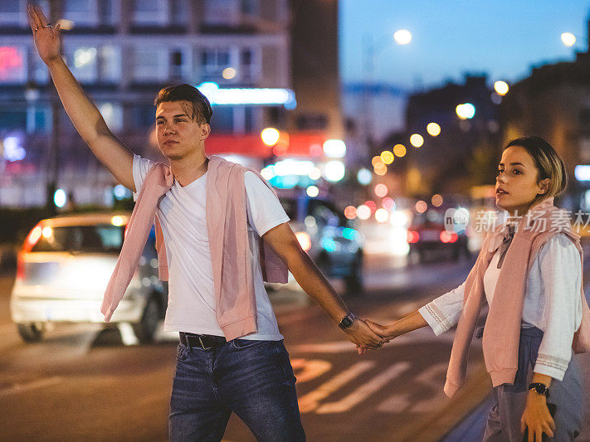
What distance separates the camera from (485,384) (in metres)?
8.82

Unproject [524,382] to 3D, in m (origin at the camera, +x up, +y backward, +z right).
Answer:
(-0.60, -3.50, 0.86)

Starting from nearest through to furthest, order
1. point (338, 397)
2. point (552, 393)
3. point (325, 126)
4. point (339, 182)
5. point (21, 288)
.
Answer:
point (552, 393), point (338, 397), point (21, 288), point (339, 182), point (325, 126)

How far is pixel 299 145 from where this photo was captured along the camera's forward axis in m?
61.5

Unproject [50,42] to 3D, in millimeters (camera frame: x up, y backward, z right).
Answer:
(742, -3902, -1018)

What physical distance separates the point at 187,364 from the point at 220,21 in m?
56.5

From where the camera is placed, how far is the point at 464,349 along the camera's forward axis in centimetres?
381

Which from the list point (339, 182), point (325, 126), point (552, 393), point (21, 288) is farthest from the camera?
point (325, 126)

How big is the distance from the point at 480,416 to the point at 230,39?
52.7 m

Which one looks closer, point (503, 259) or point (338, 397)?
point (503, 259)

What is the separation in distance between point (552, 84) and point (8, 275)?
61.3m

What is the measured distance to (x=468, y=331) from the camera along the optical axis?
375 cm

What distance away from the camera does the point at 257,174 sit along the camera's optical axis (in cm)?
371

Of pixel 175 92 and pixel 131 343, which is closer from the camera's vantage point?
pixel 175 92

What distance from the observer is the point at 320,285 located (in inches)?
144

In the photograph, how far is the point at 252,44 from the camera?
5753 cm

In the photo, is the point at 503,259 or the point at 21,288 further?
the point at 21,288

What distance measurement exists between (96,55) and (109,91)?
2.50 metres

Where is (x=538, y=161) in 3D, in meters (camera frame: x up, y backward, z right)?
(0.23, -3.68, 0.96)

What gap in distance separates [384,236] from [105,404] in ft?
154

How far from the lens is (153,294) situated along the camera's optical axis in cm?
1157

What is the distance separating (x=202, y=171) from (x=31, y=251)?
27.5 ft

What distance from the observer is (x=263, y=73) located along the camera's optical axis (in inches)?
2268
